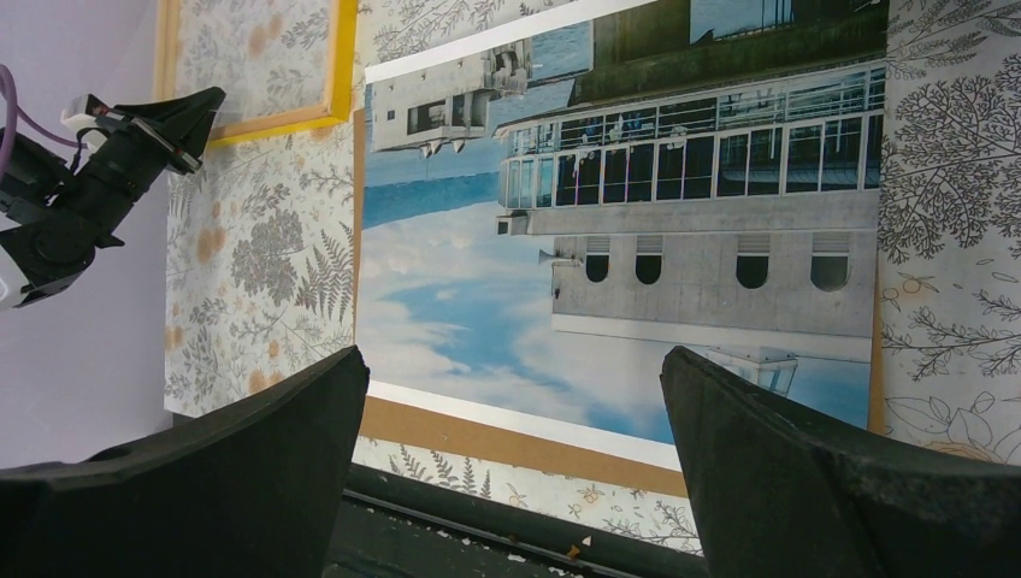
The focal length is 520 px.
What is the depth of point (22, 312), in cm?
65.4
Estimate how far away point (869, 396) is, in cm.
25.3
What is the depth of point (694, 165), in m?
0.304
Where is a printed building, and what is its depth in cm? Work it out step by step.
Pixel: (696, 180)
Edges: (502, 162), (878, 182)
Size in pixels = √((878 − 502)² + (182 − 162)²) = 377 px
Physical size ≈ 23.2 cm
Depth = focal length × physical size / size in pixels = 520 × 23.2 / 377 = 32.0 cm
